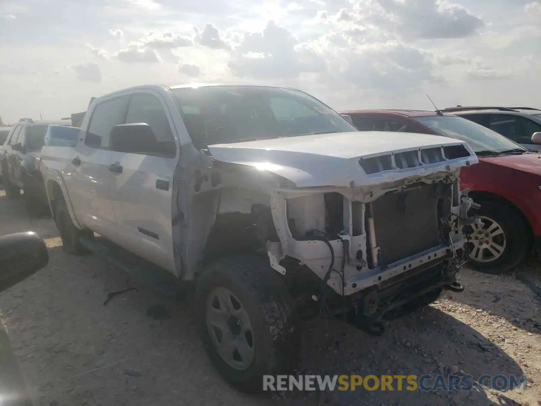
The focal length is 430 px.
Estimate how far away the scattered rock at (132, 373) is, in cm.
312.3
